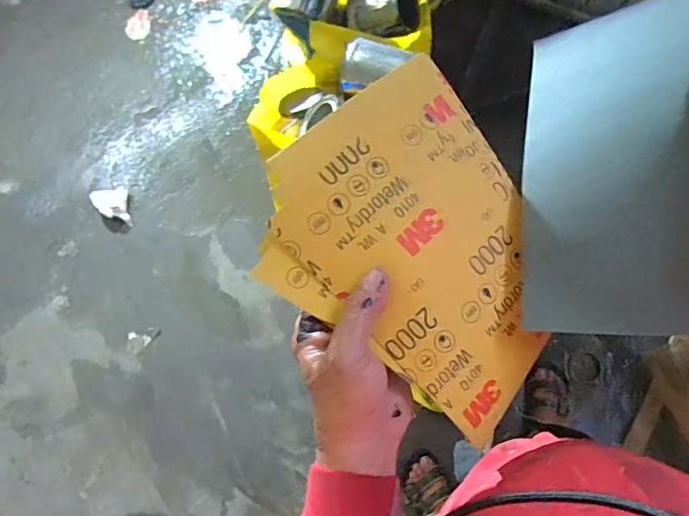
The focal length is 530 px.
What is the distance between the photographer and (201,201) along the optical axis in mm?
1531

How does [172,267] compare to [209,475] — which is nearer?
[209,475]

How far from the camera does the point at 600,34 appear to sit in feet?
1.177

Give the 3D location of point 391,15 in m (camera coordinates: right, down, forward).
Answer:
(0.085, -0.428, 0.921)

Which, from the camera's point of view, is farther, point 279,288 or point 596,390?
point 596,390

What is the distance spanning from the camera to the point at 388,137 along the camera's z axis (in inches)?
14.90

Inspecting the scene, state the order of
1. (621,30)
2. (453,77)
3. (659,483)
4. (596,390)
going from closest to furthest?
(659,483) → (621,30) → (596,390) → (453,77)

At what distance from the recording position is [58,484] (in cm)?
135.5

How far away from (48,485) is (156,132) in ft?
3.167

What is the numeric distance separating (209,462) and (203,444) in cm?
4.6

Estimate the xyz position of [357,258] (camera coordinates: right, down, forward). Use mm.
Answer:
(11, 0, 376)

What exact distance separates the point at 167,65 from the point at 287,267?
151.6cm

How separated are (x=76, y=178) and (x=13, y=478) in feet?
2.590

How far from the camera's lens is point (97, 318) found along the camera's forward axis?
147.6 cm

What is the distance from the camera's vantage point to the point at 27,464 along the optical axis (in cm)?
138.7

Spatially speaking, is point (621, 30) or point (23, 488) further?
point (23, 488)

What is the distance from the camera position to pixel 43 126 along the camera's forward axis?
1662 millimetres

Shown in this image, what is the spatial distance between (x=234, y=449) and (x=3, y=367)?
0.630 metres

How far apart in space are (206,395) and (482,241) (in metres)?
1.155

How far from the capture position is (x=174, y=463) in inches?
53.18

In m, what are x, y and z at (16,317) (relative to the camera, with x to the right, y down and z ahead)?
(-0.841, 0.153, 1.485)

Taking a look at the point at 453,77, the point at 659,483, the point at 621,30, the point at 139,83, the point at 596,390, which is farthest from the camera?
the point at 139,83

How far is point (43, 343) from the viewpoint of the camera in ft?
4.815
